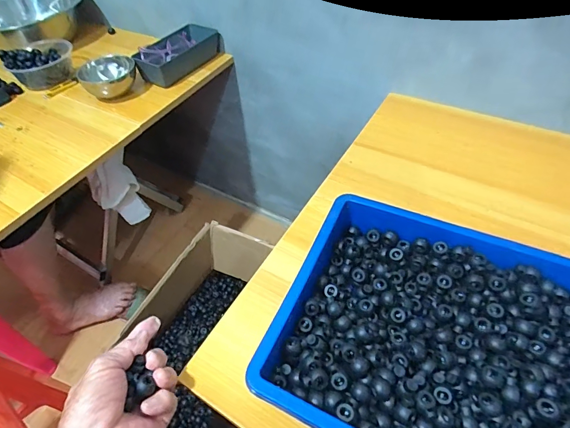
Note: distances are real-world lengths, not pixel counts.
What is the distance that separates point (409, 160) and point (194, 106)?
60.4cm

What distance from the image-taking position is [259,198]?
115.4 centimetres

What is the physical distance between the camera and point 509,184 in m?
0.547

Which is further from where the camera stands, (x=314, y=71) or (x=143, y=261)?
(x=143, y=261)

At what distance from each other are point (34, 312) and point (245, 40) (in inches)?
34.75

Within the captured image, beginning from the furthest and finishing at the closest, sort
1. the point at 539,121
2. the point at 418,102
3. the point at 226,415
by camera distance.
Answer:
the point at 418,102, the point at 539,121, the point at 226,415

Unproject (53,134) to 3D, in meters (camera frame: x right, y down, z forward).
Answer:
(-0.430, -0.148, 0.654)

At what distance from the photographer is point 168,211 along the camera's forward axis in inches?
47.08

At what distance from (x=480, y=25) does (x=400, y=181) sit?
0.844 feet

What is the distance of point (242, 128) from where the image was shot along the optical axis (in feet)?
3.224

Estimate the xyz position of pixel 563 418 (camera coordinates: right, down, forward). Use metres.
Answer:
(0.216, 0.160, 0.317)

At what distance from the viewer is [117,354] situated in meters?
0.322

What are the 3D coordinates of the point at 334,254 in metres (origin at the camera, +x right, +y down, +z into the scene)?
(0.056, 0.047, 0.442)

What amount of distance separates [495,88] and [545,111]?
75 millimetres

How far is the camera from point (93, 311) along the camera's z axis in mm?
920

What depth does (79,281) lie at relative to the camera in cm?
86.9

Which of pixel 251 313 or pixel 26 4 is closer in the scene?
pixel 251 313

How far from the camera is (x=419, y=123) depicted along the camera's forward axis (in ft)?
2.108

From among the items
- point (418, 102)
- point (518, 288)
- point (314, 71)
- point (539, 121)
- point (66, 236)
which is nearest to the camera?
point (518, 288)

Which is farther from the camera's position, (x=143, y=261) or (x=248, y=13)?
(x=143, y=261)

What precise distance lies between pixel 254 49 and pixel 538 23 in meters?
0.482

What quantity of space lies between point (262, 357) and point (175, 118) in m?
0.822

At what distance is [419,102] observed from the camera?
26.93 inches
